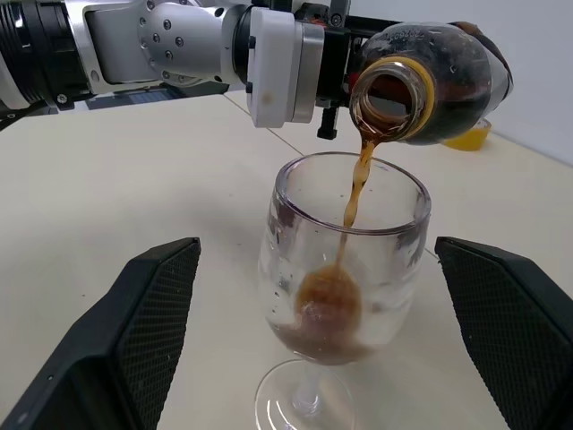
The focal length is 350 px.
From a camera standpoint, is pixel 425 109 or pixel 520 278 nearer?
pixel 520 278

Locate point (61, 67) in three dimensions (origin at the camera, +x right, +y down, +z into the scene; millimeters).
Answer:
(-133, -89, 205)

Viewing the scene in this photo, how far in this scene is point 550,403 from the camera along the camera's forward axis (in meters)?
0.062

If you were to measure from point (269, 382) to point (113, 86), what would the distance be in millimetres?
223

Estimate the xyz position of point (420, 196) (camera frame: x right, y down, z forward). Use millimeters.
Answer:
(56, -9, 146)

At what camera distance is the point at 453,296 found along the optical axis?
96 mm

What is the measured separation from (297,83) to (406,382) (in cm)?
21.3

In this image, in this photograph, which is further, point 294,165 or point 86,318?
point 294,165

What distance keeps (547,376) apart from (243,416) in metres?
0.202

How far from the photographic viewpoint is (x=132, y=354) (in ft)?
0.199

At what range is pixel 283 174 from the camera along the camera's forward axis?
151 mm

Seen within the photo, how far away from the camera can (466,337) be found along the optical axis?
3.53 inches

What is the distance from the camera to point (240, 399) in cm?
23.1

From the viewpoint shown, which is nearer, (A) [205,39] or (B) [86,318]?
(B) [86,318]

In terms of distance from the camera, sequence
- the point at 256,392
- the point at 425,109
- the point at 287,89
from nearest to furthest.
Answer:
the point at 425,109 < the point at 287,89 < the point at 256,392

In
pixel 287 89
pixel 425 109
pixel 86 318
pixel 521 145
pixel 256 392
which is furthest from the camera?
pixel 521 145

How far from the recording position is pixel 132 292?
6.6 centimetres

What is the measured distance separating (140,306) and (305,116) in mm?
146

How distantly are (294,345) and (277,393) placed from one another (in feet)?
0.299

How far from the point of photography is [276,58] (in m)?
0.164

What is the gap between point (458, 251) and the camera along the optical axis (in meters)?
0.091

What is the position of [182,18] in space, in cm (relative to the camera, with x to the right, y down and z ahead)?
(-6.0, -11.5, 20.0)

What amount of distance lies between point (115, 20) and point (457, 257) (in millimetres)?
221
